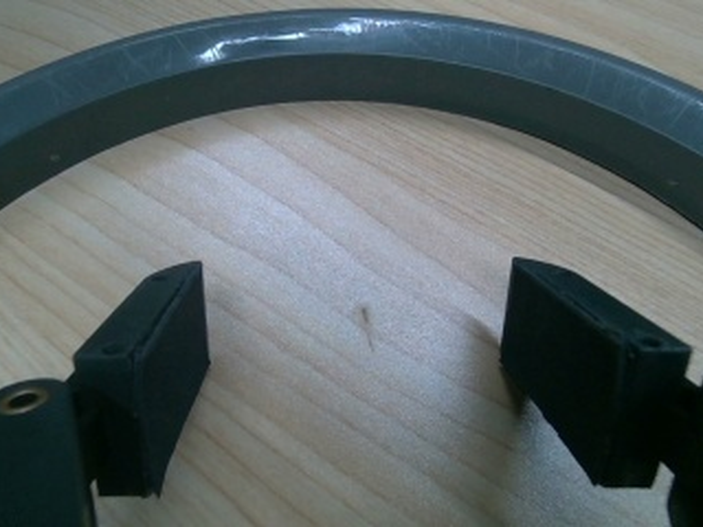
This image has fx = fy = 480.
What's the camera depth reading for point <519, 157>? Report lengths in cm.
13.8 centimeters.
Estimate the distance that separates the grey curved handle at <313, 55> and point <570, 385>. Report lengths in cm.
10.4 centimeters.
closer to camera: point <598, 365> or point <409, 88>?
Point <598, 365>.
